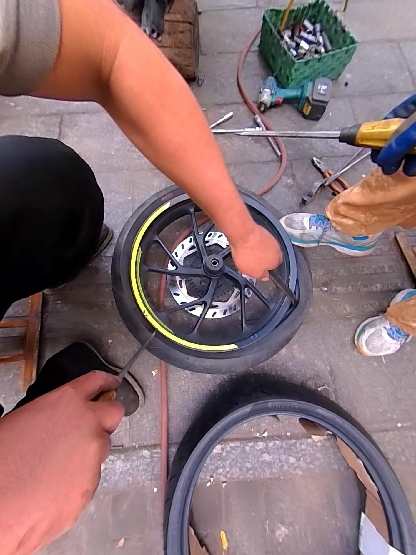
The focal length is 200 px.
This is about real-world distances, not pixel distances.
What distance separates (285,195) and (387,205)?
36.5cm

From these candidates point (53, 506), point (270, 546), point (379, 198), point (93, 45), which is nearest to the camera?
point (53, 506)

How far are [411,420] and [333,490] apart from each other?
0.988ft

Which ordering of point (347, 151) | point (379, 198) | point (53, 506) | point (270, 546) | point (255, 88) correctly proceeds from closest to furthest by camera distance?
point (53, 506), point (379, 198), point (270, 546), point (347, 151), point (255, 88)

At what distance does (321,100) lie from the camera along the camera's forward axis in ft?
2.517

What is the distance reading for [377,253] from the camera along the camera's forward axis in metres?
0.684

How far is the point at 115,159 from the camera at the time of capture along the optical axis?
785 mm

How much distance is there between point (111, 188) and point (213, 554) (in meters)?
1.135

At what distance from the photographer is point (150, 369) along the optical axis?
0.601 m

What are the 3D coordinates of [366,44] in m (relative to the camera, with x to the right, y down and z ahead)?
(0.769, -1.129, 0.956)

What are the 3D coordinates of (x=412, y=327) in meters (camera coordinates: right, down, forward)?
(0.536, 0.131, 0.516)

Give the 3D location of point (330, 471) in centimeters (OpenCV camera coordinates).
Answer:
(33.8, 53.5, 54.5)

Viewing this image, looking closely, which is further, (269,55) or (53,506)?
(269,55)

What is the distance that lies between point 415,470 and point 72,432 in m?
0.890

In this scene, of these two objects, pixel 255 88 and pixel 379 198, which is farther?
pixel 255 88

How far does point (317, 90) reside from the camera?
774 mm

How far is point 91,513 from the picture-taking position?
0.520m

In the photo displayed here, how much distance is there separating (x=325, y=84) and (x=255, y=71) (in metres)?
0.331

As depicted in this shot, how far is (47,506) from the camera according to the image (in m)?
0.130

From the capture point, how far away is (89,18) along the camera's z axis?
155 millimetres

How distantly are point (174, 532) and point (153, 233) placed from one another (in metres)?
0.690

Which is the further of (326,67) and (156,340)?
(326,67)

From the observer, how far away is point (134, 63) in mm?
179
